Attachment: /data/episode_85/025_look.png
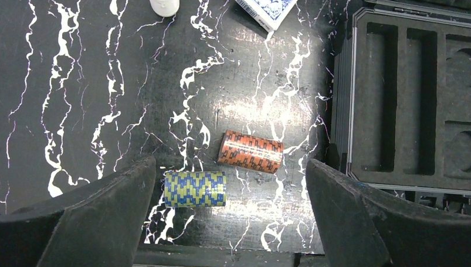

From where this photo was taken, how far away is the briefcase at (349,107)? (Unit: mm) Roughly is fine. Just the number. 286
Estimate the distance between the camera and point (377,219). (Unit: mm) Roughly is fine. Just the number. 76
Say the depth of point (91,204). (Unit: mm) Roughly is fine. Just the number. 83
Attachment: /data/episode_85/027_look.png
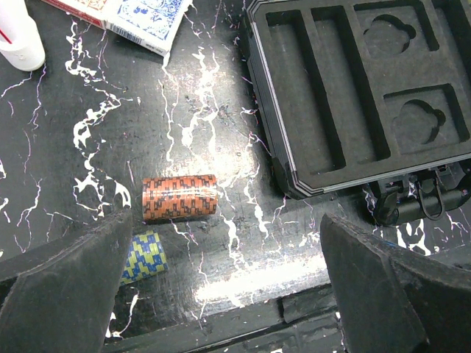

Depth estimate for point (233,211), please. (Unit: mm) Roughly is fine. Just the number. 335
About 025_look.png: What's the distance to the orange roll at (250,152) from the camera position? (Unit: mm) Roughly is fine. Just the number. 280
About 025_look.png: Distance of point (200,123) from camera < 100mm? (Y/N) N.
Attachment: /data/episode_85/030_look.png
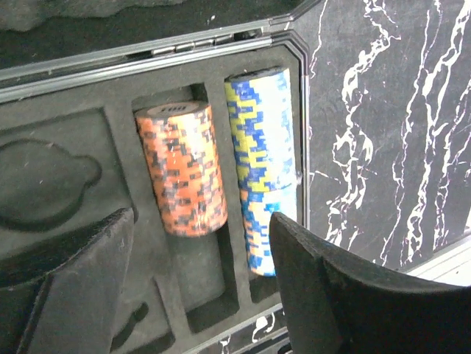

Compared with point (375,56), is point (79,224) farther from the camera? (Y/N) N.
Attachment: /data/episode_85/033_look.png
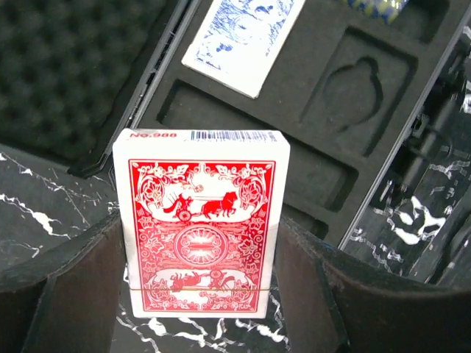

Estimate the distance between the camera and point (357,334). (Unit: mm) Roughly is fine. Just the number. 64
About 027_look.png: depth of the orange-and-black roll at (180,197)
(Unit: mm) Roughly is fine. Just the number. 288
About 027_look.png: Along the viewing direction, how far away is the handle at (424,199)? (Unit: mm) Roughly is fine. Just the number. 355
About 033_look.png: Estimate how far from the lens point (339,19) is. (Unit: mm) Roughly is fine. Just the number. 268
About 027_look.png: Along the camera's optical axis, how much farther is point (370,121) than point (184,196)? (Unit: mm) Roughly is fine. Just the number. 49
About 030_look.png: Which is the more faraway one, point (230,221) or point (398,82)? point (398,82)
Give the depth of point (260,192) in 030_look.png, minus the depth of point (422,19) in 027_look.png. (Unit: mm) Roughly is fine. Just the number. -178
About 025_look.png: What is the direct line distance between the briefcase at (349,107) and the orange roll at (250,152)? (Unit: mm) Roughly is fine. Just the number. 122
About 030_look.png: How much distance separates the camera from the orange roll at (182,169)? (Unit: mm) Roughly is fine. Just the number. 162
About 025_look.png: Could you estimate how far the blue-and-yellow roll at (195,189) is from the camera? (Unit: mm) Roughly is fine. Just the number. 270
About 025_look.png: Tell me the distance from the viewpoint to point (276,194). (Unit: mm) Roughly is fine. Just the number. 322
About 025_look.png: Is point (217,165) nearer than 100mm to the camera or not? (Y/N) N.
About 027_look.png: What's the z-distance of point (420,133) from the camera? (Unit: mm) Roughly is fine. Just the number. 359
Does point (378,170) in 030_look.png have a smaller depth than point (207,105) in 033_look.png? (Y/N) N.
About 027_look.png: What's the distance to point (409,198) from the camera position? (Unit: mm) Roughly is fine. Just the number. 352
